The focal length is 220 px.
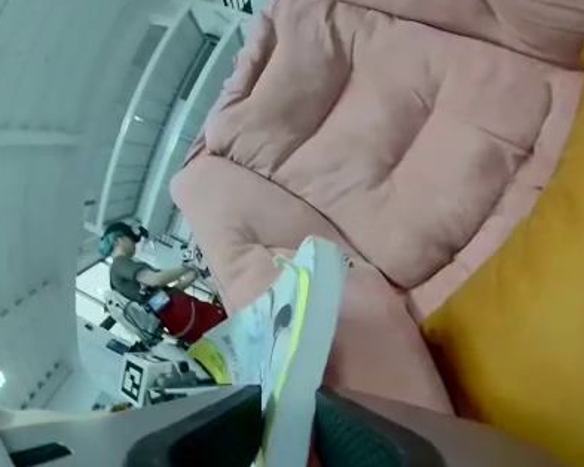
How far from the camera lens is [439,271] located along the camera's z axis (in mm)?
257

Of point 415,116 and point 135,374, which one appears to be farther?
point 415,116

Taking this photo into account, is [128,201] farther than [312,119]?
Yes

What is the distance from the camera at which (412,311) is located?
0.246 metres

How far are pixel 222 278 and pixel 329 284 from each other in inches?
8.37

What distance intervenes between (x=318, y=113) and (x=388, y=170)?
150 mm

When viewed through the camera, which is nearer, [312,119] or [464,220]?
[464,220]

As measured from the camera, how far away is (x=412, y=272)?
0.268 metres

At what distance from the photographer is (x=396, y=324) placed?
18.0 cm

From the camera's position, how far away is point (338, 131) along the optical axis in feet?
1.135

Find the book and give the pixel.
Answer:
(299, 317)

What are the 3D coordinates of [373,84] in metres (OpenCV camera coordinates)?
(0.122, -0.230, 0.310)

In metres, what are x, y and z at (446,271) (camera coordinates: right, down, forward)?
(0.192, 0.041, 0.245)

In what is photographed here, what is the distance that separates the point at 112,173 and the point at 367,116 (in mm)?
1966

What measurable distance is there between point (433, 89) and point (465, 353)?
1.072 ft

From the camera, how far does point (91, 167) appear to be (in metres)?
2.174

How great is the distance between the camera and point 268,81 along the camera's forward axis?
0.361m

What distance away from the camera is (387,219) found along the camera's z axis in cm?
29.6
